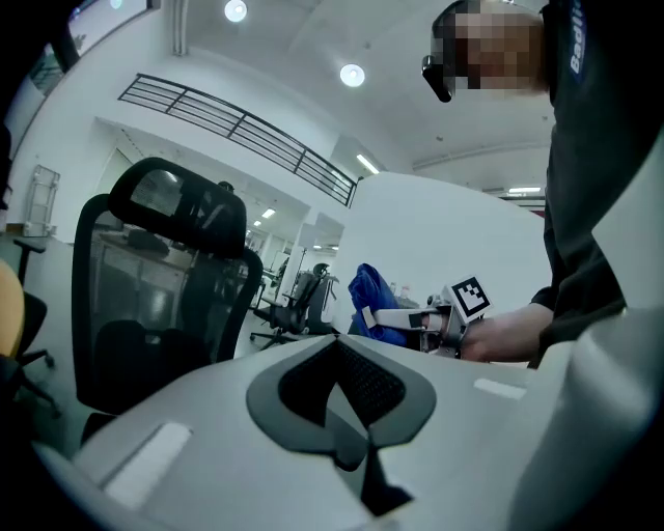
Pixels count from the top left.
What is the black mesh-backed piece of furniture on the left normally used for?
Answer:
It is used for sitting on, usually at a desk.
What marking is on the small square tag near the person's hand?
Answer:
A black and white blocky pattern
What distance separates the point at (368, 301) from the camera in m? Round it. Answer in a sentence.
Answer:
From the lens, the point at (368, 301) is about 0.2 m away.
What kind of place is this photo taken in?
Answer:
An indoor office or workspace
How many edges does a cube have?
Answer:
A cube has twelve edges.
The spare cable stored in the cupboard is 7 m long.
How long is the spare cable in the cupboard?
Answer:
7 m
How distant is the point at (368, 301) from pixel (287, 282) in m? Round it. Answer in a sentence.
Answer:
The 3D distance between pixel (287, 282) and the point at (368, 301) comes to 2.8 m.
